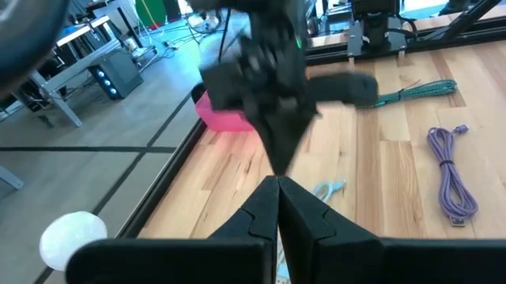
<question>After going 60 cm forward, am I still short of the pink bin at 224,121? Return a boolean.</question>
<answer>False</answer>
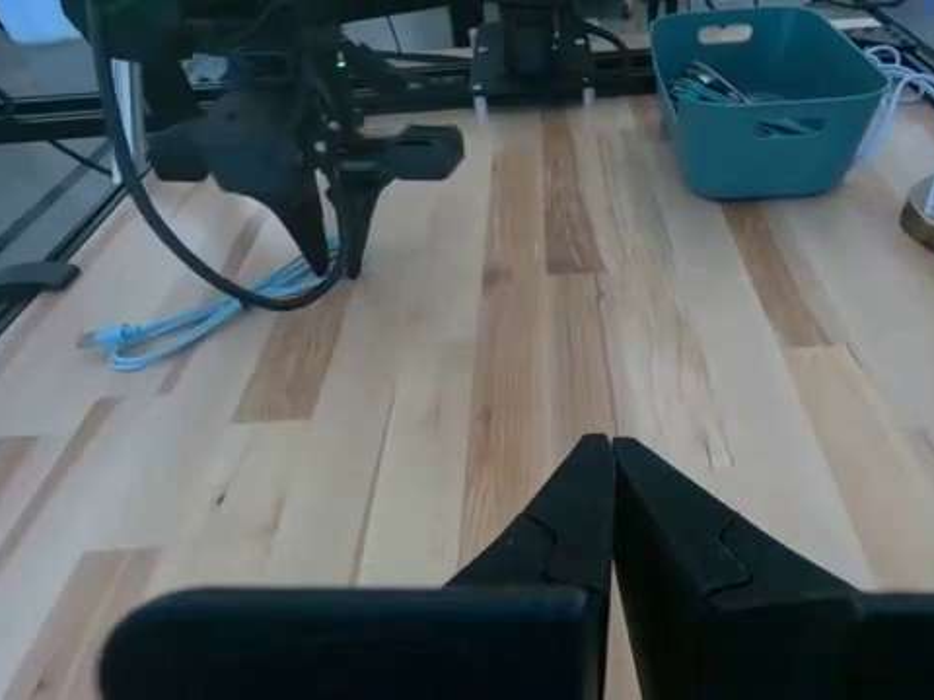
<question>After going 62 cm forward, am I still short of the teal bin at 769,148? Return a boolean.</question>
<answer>False</answer>
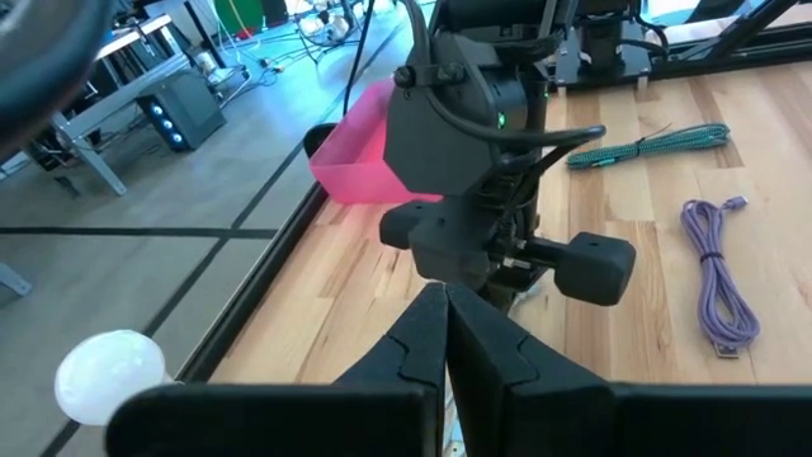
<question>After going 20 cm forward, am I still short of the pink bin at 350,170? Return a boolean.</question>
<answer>True</answer>
